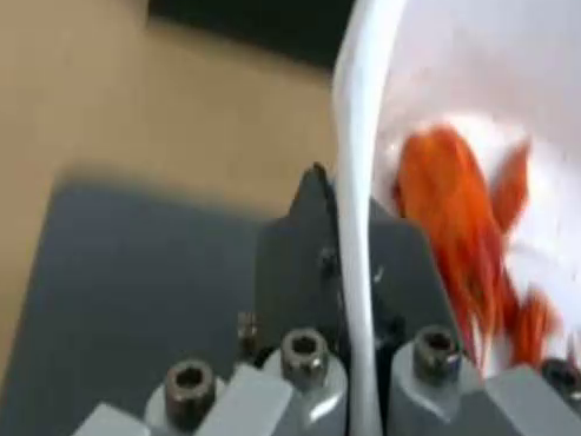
nearer of the spot at x=213, y=44 and the spot at x=2, y=391: The spot at x=2, y=391
nearer of the spot at x=21, y=132 and the spot at x=304, y=0: The spot at x=21, y=132
nearer of the spot at x=164, y=57 and the spot at x=0, y=192: The spot at x=0, y=192
the spot at x=24, y=101 depth from viewpoint: 0.359 metres
dist the spot at x=0, y=192 to the spot at x=213, y=44: 0.198 metres
